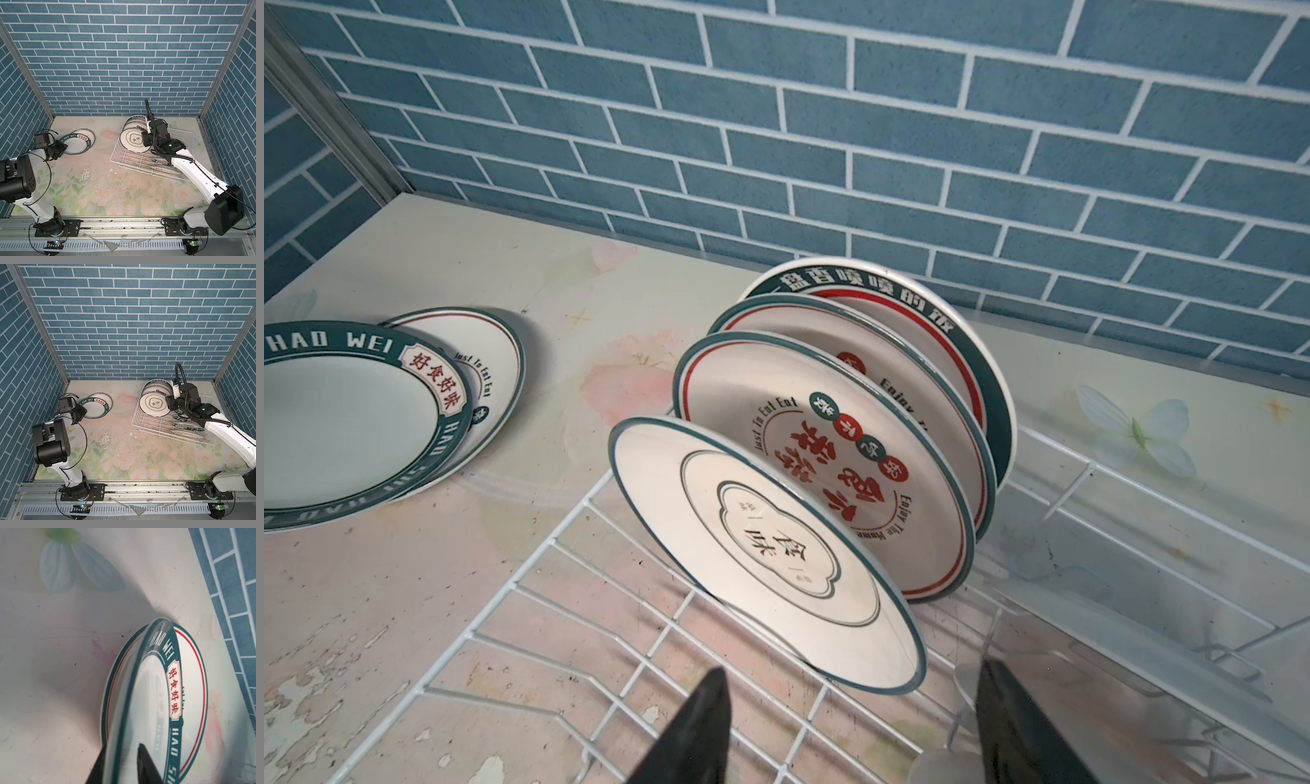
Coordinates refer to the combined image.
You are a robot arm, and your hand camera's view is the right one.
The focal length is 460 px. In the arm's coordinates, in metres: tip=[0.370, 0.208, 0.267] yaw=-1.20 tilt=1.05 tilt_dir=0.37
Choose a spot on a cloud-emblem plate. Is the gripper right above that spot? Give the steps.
Cloud-emblem plate: pixel (756, 557)
Going straight down, the gripper lands at: (842, 730)
Error right in the picture ~ -0.050 m
Error up in the picture ~ 0.079 m
Picture right, in the arm's axes = (cos(yaw), sin(yaw)) = (cos(-1.20), sin(-1.20)) = (0.362, -0.932)
Picture up, in the arm's axes = (-sin(yaw), cos(yaw)) = (0.932, 0.362)
Move = error right * picture right + error up * picture up = -0.050 * (0.362, -0.932) + 0.079 * (0.932, 0.362) = (0.056, 0.075) m
New position = tip + move = (0.370, 0.208) + (0.056, 0.075) = (0.426, 0.283) m
Distance to move = sqrt(0.056**2 + 0.075**2) = 0.094 m
Lined up (within 0.02 m)? 0.094 >= 0.02, so no
